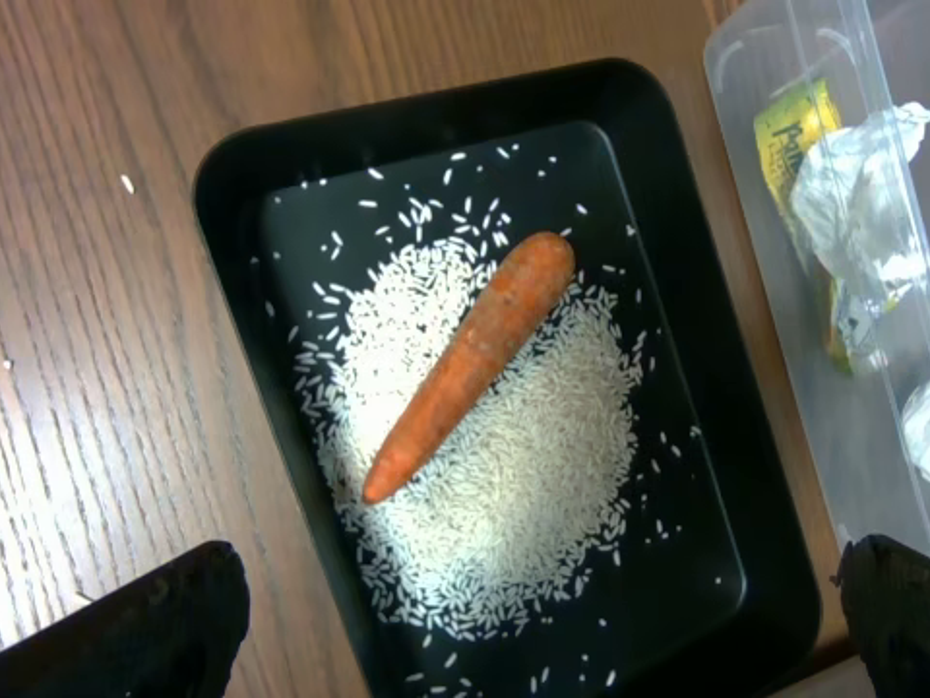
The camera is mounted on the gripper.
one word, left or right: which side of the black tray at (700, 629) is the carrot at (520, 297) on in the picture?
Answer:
Left.
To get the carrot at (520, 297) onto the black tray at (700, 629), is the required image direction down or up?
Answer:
Down.
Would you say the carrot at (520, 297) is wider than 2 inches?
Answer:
No.
